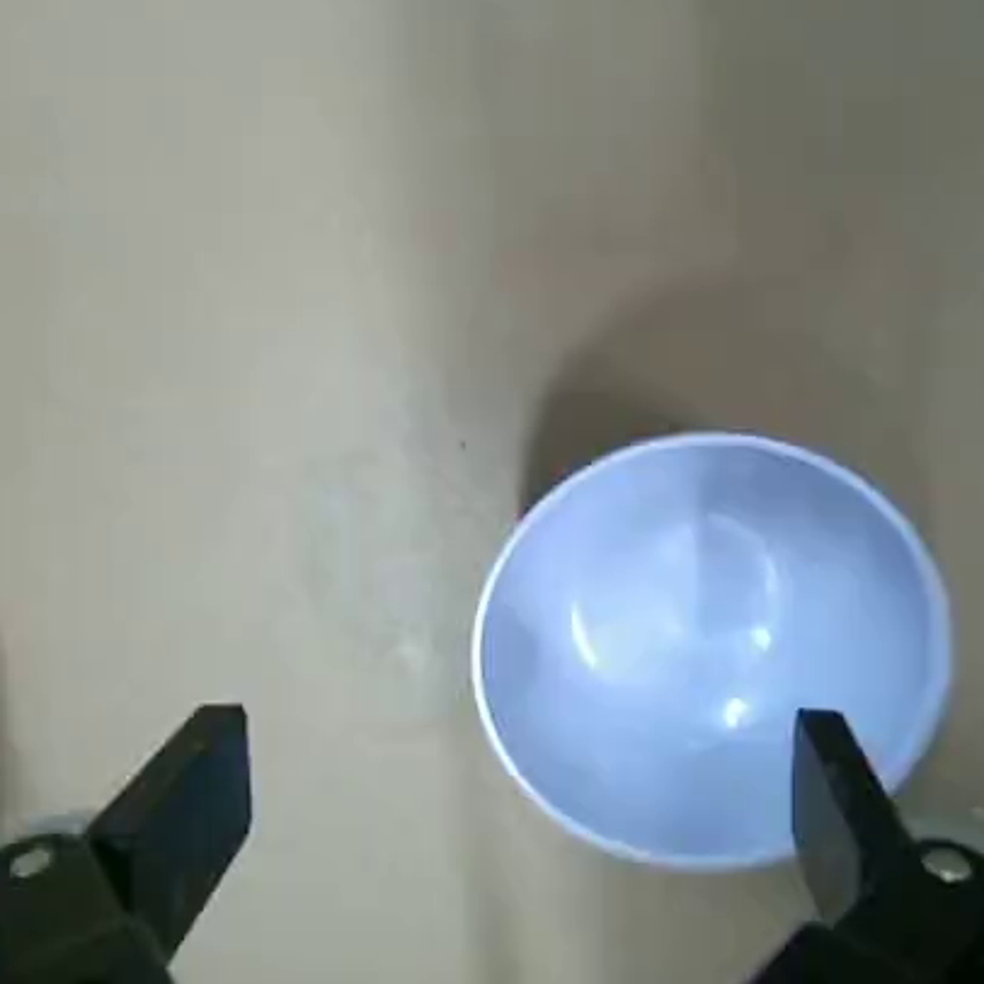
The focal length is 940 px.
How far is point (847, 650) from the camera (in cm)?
29.7
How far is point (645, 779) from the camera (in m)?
0.291
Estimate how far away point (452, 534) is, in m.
0.307
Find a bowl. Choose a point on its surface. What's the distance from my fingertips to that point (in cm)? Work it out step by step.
Where the fingertips would meet: at (526, 725), depth ≈ 15.6 cm
Bowl: at (704, 587), depth ≈ 30.2 cm
Forward = object depth − fingertip depth = 30.2 − 15.6 = 14.6 cm
Right of the fingertips ≈ 4.9 cm
Down from the fingertips ≈ 0.3 cm
Distance = √(forward² + right² + down²) = √(14.6² + 4.9² + 0.3²) = 15.4 cm
